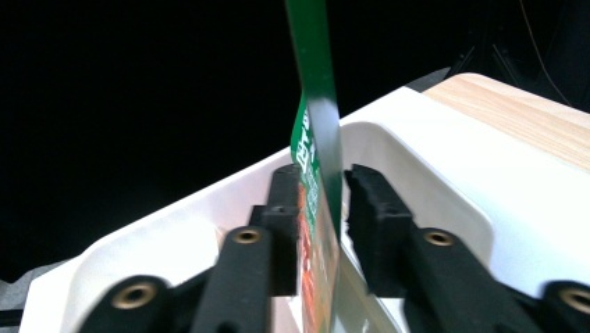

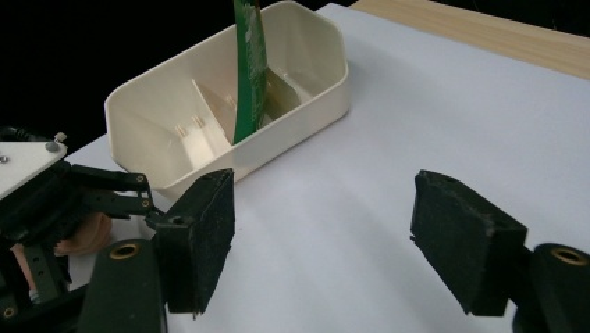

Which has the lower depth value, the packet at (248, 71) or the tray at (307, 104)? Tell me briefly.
The packet, by the look of it.
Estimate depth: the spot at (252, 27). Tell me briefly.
Maybe 26cm.
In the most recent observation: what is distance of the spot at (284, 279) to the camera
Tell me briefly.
24cm or so.
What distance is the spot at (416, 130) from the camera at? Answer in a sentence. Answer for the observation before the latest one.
It's roughly 34cm from the lens.
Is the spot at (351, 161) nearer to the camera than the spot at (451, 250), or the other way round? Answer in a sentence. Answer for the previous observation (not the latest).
I'd say the spot at (451, 250).
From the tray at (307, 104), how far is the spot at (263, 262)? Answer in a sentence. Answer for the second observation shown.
I'd say 15cm.
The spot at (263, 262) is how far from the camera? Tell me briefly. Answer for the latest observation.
Looks like 26cm.
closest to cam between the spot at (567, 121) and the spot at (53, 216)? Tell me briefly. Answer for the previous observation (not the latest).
Looks like the spot at (567, 121).
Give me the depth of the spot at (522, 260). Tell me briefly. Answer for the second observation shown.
Looks like 7cm.
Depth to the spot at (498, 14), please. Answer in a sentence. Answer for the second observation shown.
The depth is 120cm.
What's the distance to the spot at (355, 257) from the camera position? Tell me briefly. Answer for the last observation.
Looks like 23cm.
